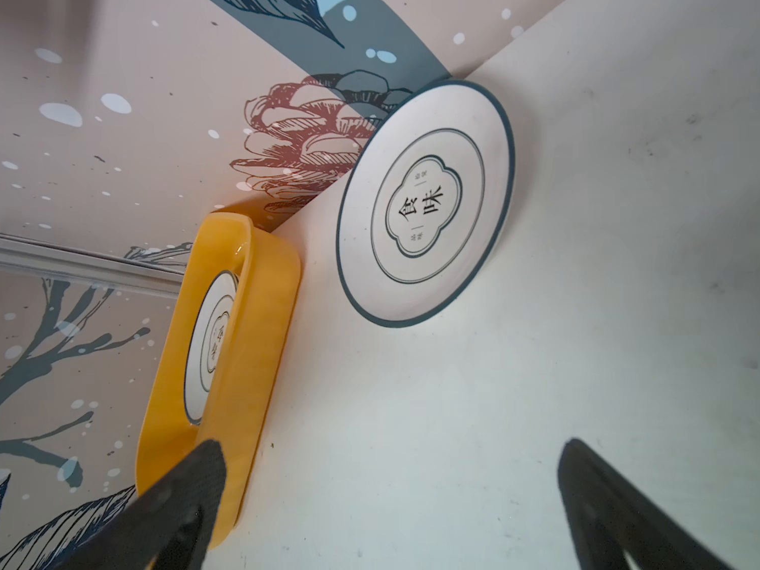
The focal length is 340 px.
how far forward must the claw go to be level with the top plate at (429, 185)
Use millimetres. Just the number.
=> 207
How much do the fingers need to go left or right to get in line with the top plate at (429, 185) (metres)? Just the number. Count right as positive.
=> +0.033
